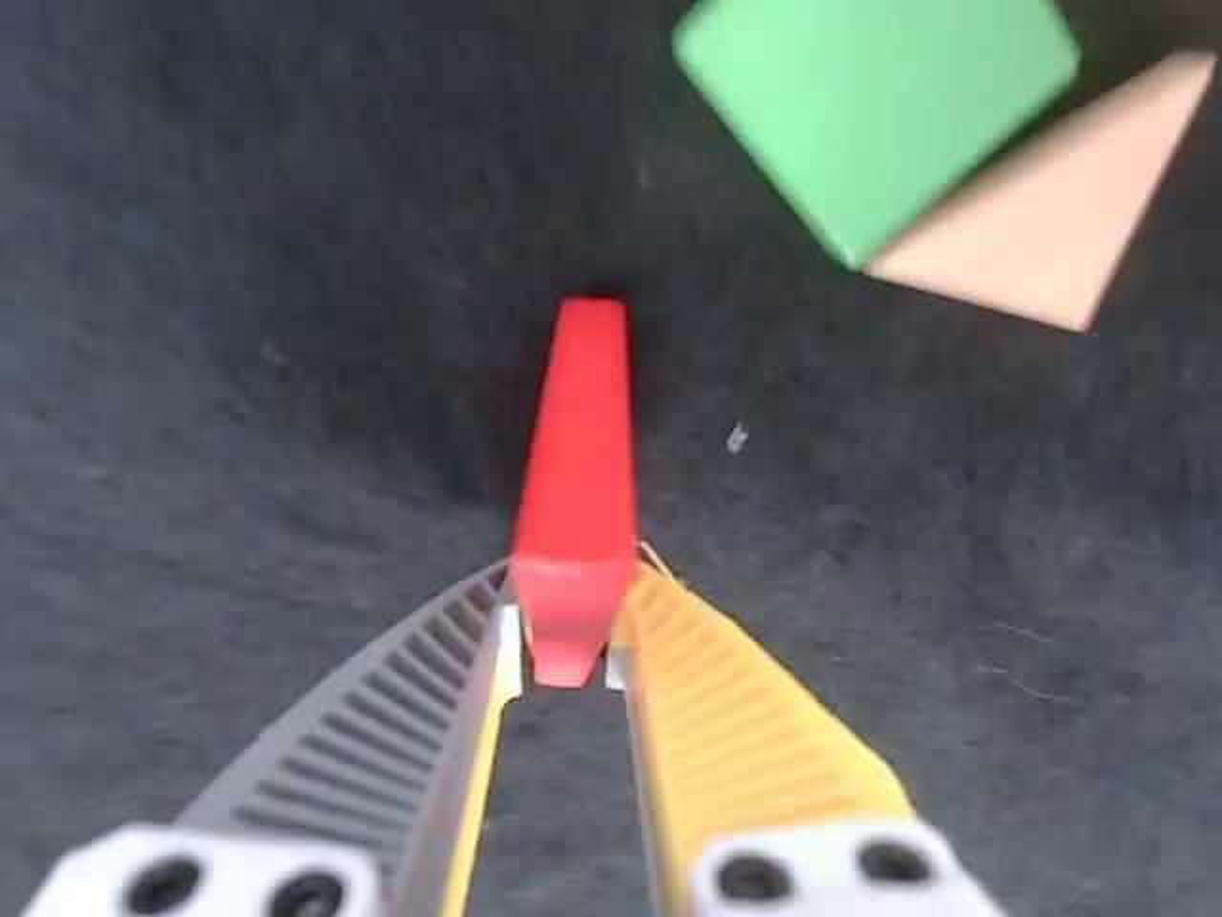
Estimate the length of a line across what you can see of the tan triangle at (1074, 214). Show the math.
Actual size ≈ 2.2 cm
Opposite edges: (1025, 144), (1115, 272)
Size in pixels = √((1115 - 1025)² + (272 - 144)²) = 156 px
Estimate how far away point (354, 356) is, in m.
0.116
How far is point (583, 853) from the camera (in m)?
0.163
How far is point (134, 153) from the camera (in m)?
0.102
